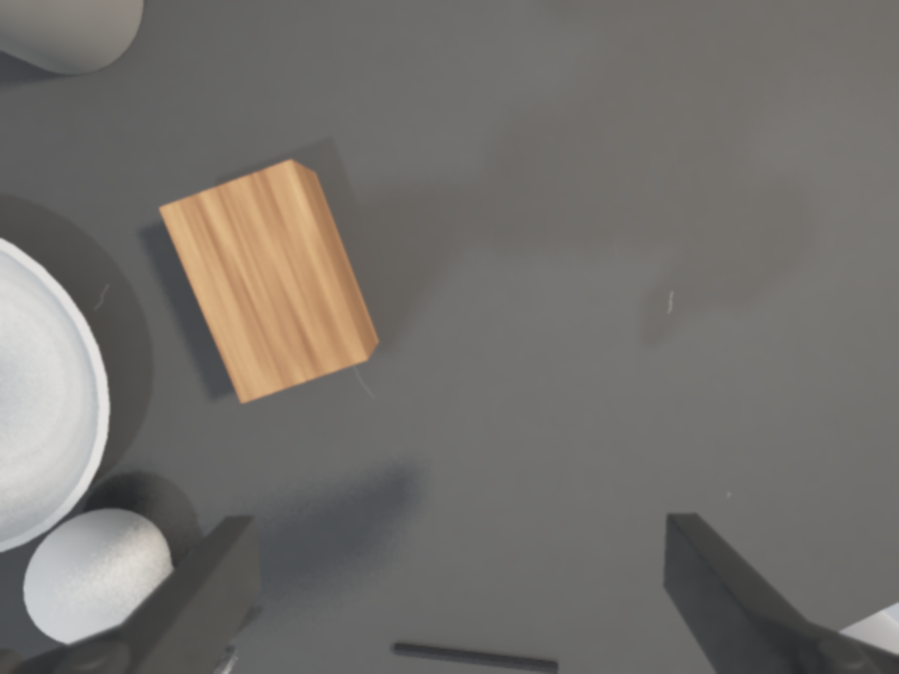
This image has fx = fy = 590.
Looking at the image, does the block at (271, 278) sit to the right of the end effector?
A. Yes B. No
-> B.
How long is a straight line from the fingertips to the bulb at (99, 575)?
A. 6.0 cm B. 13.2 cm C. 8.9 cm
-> B.
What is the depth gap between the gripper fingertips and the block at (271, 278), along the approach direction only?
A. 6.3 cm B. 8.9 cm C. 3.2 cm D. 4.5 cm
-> A.
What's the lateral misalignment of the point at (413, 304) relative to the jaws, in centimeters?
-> 1.6 cm to the left.
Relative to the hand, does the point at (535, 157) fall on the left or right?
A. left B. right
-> B.
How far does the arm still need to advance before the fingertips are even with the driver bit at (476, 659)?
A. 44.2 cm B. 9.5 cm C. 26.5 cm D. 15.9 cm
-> B.
